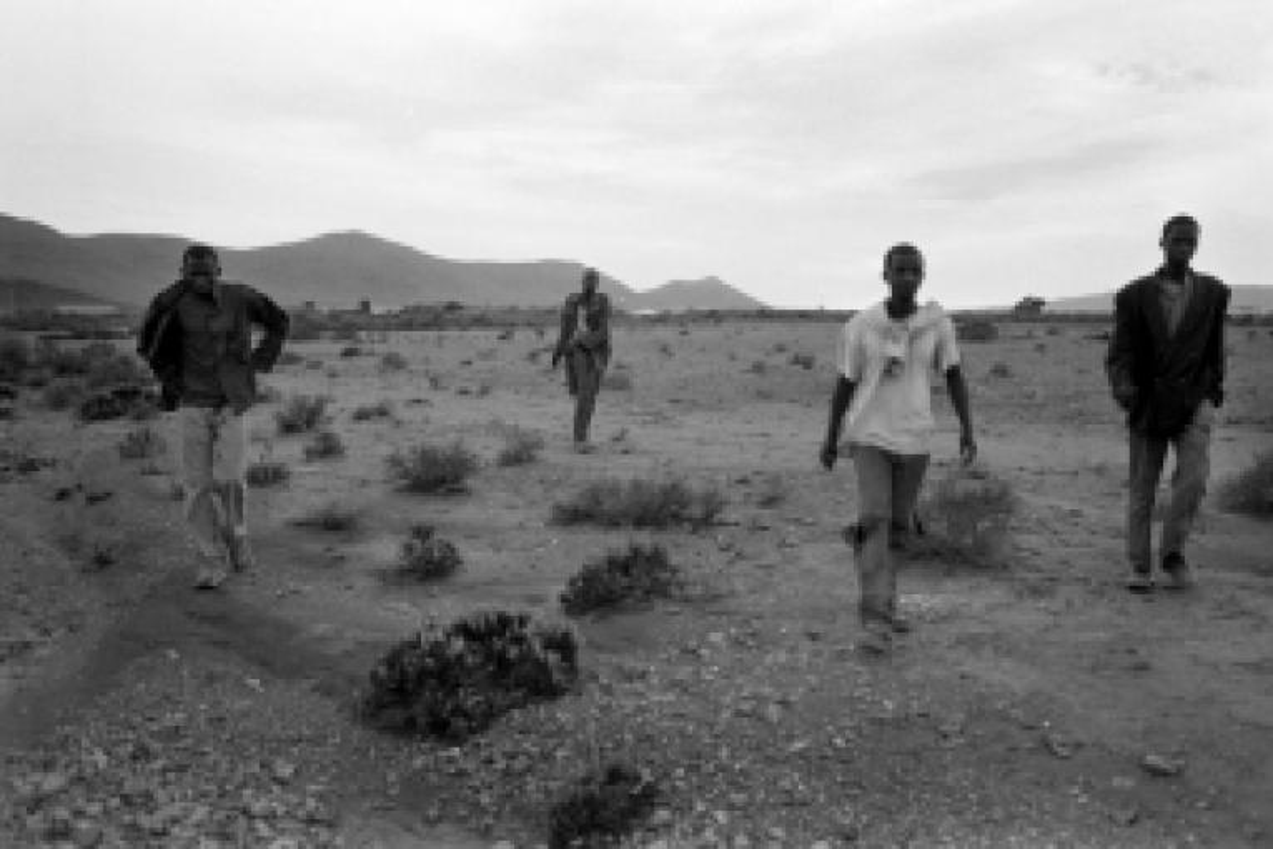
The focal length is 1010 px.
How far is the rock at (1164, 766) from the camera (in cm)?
409.8
